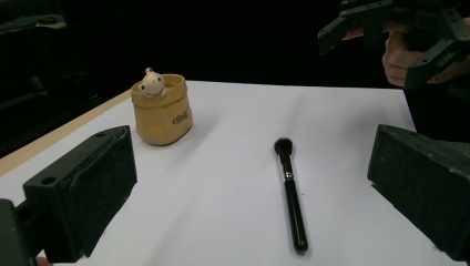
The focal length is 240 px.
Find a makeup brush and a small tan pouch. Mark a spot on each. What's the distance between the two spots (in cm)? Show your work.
Makeup brush: pixel (283, 145), depth ≈ 29.6 cm
Small tan pouch: pixel (163, 113), depth ≈ 31.8 cm
Gap across the image ≈ 15.9 cm
Depth gap = 31.8 - 29.6 = 2.2 cm
Straight-line distance = √(gap across the image² + depth gap²) = √(15.9² + 2.2²) = 16.1 cm
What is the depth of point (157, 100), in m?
0.307
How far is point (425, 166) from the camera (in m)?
0.069
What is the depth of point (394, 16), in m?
0.244
